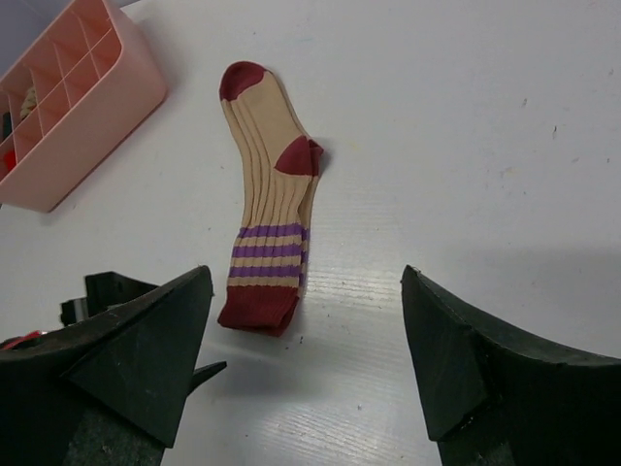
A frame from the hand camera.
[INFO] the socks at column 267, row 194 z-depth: 393mm.
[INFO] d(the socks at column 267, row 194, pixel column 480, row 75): 230mm.
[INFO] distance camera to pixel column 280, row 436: 321mm.
